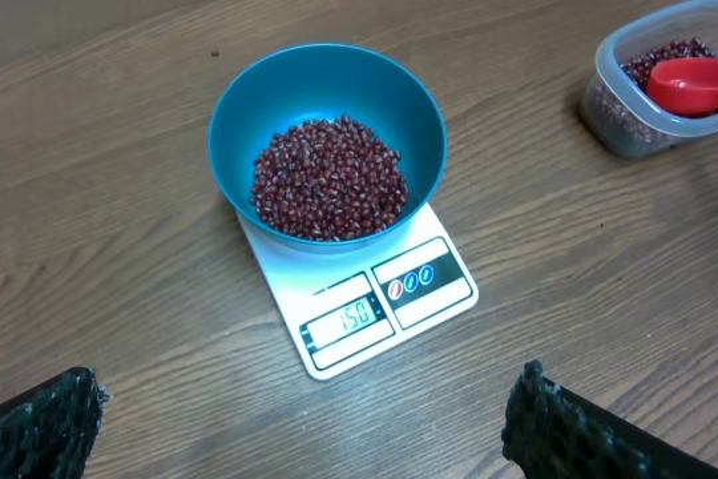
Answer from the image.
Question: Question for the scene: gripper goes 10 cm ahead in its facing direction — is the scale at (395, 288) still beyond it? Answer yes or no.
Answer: yes

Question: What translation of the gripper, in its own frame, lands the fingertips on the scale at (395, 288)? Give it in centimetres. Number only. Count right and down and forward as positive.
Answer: [6.8, 11.5, 22.5]

